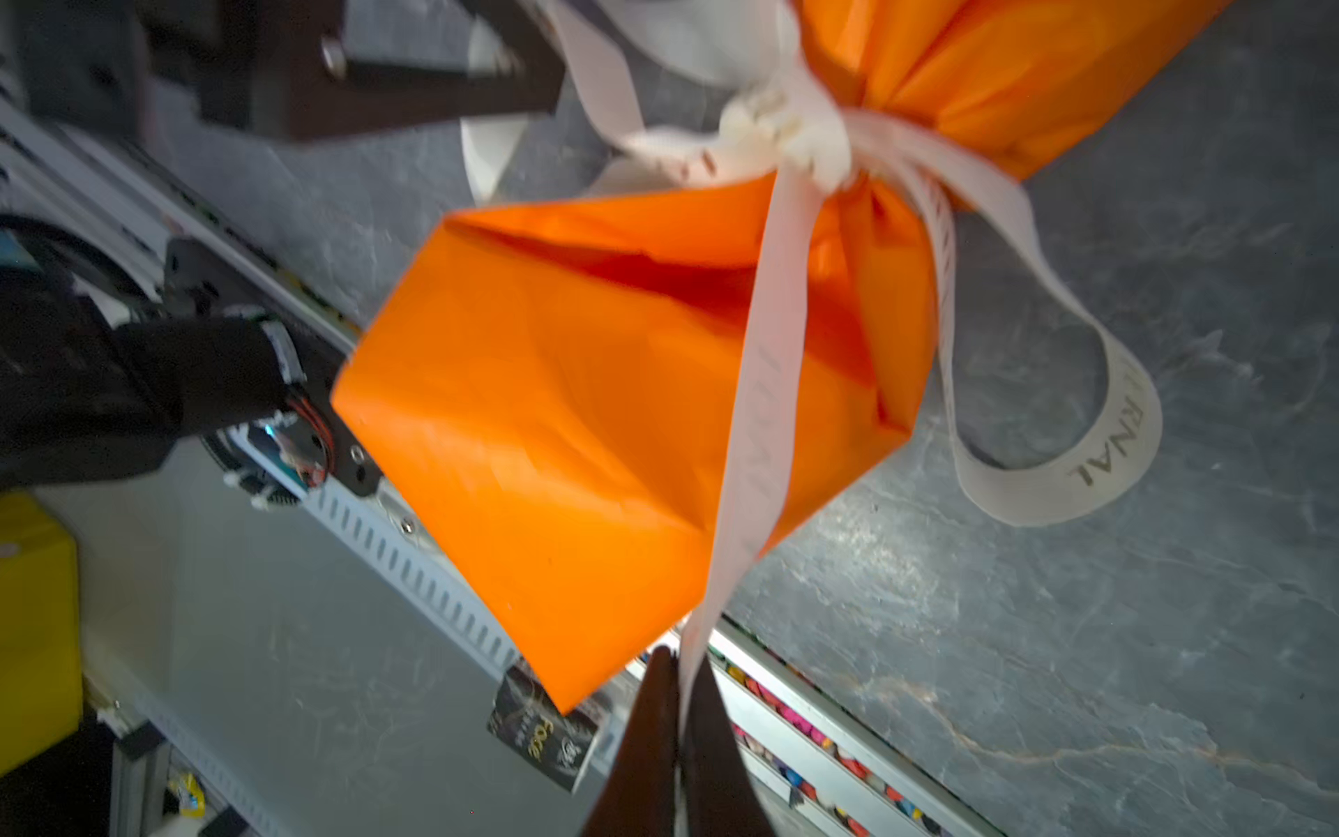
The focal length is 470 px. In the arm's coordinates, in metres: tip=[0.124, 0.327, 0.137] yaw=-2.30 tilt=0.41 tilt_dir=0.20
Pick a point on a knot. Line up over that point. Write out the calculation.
Knot: at (786, 138)
Spot straight below the gripper: (712, 580)
Offset right in the image ≈ 0.013 m
Offset up in the image ≈ 0.103 m
Image right, in the arm's axes = (cos(yaw), sin(yaw)) = (cos(-2.30), sin(-2.30)) = (-0.666, -0.746)
Image up, in the arm's axes = (-sin(yaw), cos(yaw)) = (0.746, -0.666)
Move = offset right * image right + offset up * image up = 0.013 * (-0.666, -0.746) + 0.103 * (0.746, -0.666) = (0.068, -0.078) m
New position = tip + move = (0.124, 0.327) + (0.068, -0.078) = (0.192, 0.249) m
Length of the move = sqrt(0.068^2 + (-0.078)^2) = 0.103 m
Lined up before the move (within 0.02 m)? 0.103 >= 0.02, so no
